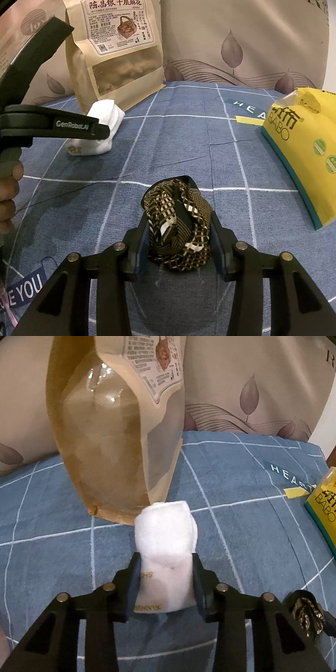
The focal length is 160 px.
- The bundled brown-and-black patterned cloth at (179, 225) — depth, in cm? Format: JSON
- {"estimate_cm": 9.5}
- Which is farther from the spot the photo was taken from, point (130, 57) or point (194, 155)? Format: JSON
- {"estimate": "point (130, 57)"}
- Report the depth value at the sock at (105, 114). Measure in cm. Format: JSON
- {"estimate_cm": 18.8}
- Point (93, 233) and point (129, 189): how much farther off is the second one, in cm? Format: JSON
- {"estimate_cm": 2.8}
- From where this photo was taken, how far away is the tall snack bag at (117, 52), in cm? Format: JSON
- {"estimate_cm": 18.6}
